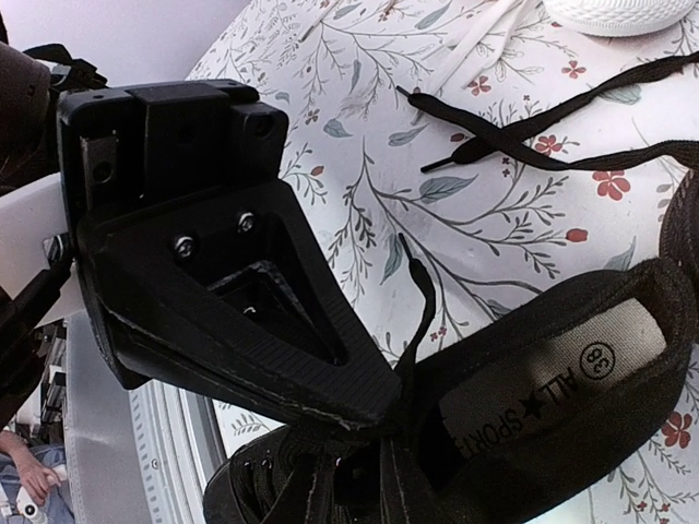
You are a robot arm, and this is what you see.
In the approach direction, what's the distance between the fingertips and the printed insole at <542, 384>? Approximately 0.9 in.
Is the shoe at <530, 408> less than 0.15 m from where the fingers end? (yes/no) yes
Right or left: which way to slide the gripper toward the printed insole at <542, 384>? Easy: right.
